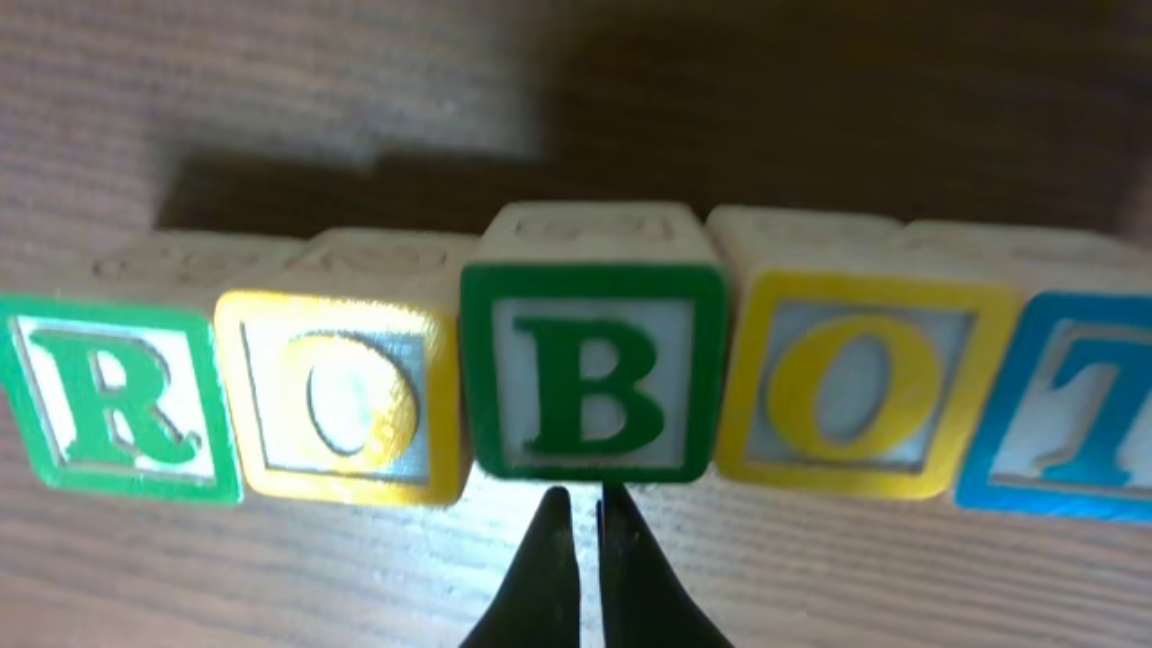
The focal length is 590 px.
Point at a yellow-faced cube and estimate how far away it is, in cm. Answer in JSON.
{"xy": [337, 330], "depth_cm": 6.9}
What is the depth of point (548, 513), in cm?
8.2
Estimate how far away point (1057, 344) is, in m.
0.065
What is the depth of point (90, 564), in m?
0.130
